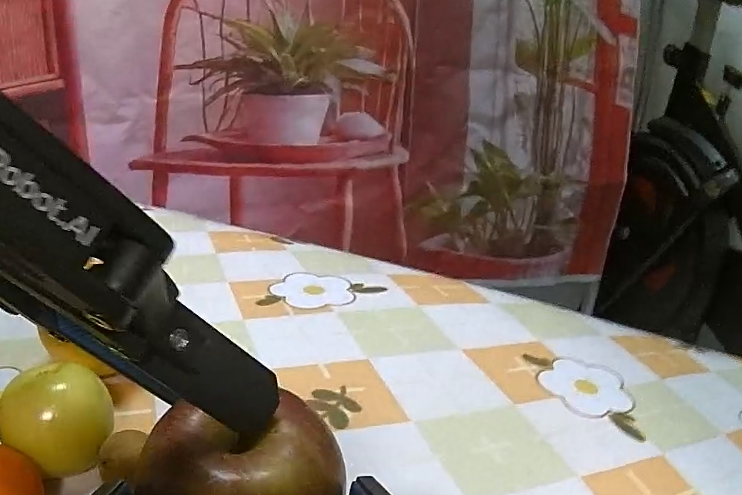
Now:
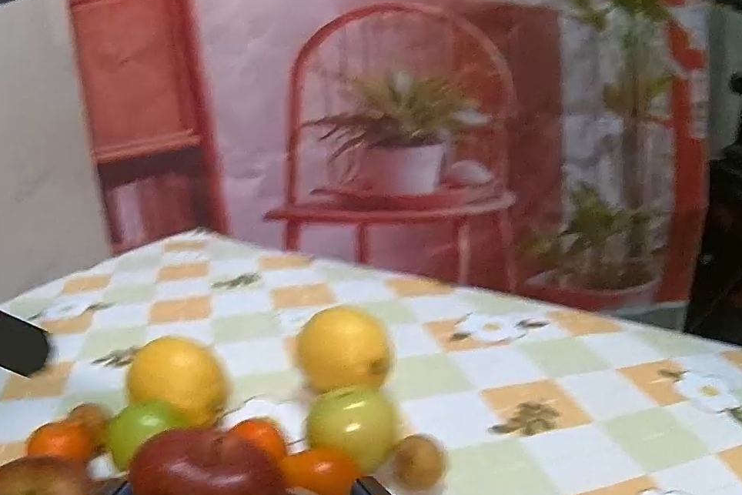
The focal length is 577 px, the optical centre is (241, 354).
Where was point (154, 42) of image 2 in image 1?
out of view
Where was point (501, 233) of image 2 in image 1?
[392, 191]
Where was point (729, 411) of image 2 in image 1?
[611, 416]
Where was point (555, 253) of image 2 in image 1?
[452, 216]
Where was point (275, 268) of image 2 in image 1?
hidden
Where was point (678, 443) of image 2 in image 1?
[528, 458]
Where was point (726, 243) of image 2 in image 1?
[647, 219]
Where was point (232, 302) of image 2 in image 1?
hidden
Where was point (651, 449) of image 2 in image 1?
[485, 465]
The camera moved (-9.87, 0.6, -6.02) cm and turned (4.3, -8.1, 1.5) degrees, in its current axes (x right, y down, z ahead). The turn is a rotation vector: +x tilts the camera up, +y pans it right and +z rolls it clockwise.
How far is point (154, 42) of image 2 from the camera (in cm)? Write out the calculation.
Match in image 1: out of view, so can't triangulate
Estimated depth ~ 83.9 cm
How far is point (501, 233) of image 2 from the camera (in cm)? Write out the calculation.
Match in image 1: (392, 191)
Lens distortion: too large to triangulate
Estimated depth ~ 99.2 cm
